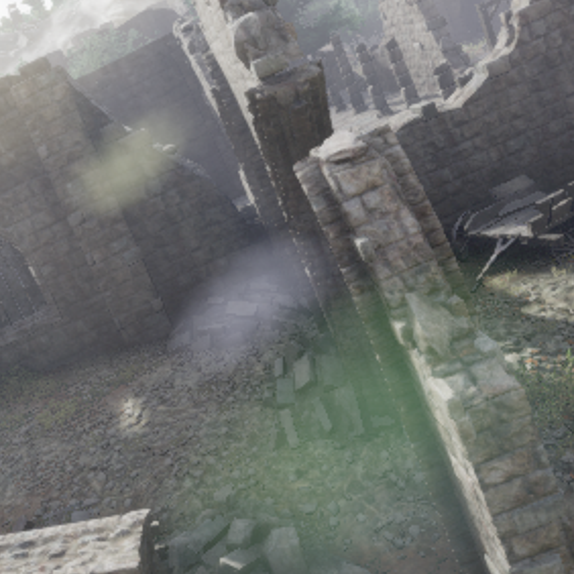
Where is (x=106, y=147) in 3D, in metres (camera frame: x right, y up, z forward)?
(-4.43, 3.43, 15.13)

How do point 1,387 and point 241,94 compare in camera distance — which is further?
point 1,387

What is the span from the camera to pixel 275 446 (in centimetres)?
1094

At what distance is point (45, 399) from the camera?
1483 cm

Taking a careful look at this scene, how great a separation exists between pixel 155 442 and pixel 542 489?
753cm

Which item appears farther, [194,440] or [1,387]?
[1,387]

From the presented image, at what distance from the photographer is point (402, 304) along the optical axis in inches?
245

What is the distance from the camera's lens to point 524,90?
16725 millimetres

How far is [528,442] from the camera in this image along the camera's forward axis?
229 inches

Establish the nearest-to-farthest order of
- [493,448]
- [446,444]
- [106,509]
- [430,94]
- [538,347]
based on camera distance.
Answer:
[493,448] < [446,444] < [106,509] < [538,347] < [430,94]

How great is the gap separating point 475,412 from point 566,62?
1389 cm

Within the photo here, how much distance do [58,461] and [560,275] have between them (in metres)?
10.3

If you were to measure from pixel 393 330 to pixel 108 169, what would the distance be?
10.9 m

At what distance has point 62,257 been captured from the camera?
1569cm

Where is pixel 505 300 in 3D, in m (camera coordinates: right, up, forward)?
(4.02, -0.16, 13.35)

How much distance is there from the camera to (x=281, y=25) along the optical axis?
25.5ft

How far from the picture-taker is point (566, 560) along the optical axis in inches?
246

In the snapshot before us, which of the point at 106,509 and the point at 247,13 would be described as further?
the point at 106,509

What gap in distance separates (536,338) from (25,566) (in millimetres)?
8629

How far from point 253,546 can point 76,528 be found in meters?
2.47

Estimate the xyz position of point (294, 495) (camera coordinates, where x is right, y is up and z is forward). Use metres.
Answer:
(0.01, -3.01, 10.06)

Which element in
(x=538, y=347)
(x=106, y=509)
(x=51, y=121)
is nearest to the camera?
(x=106, y=509)

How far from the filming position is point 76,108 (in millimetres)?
14392
